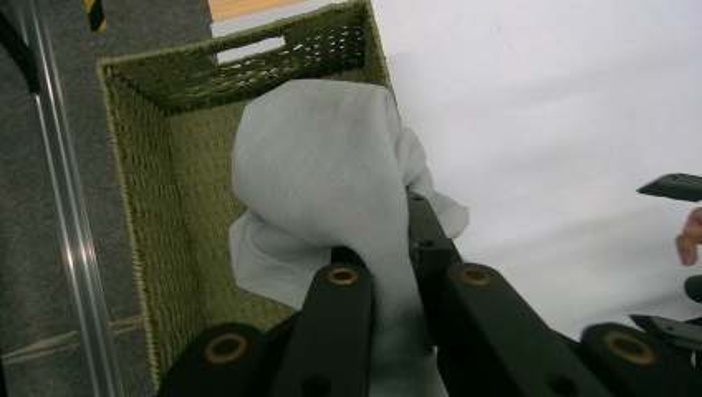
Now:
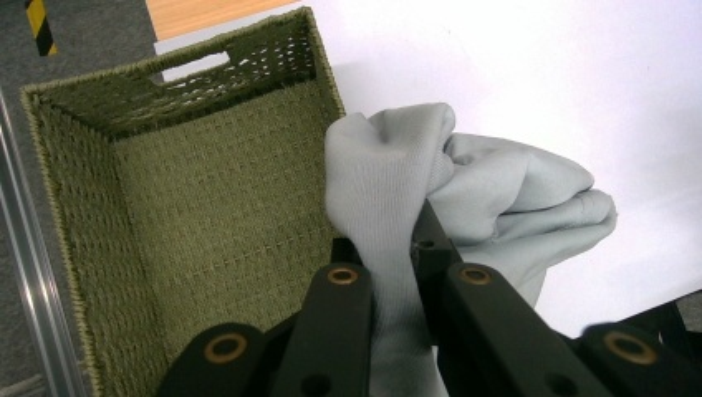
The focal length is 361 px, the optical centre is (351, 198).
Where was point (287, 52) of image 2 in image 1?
[339, 39]
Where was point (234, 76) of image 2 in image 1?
[287, 60]
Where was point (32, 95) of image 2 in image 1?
[106, 67]
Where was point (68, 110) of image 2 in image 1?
[133, 83]
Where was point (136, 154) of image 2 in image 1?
[188, 130]
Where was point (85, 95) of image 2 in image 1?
[150, 70]
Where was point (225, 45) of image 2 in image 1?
[284, 30]
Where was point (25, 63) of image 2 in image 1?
[78, 37]
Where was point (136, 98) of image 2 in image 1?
[194, 76]
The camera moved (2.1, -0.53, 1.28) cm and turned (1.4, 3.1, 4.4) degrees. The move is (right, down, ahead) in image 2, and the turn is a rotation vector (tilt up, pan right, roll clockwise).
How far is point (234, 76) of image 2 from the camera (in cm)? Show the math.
In image 1: (287, 60)
Lens distortion: small
Corrected for the turn = (287, 60) rotated by (-1.4, -3.1, -4.4) degrees = (257, 75)
Disparity in x = 257 − 234 = 23 px
Pixels from centre = 257 − 351 = -94 px
Depth = (focal length × move right − pixels from centre × move ahead) ÷ disparity = (361 × 2.1 − (-94) × 1.28) ÷ 23 = (758.1 − (-120.32)) ÷ 23 = 878.42 ÷ 23 = 38.2 cm
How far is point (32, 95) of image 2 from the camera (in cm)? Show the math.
In image 1: (106, 67)
Lens distortion: small
Corrected for the turn = (106, 67) rotated by (-1.4, -3.1, -4.4) degrees = (69, 92)
Disparity in x = 69 − 32 = 37 px
Pixels from centre = 69 − 351 = -282 px
Depth = (focal length × move right − pixels from centre × move ahead) ÷ disparity = (361 × 2.1 − (-282) × 1.28) ÷ 37 = (758.1 − (-360.96)) ÷ 37 = 1119.06 ÷ 37 = 30.2 cm
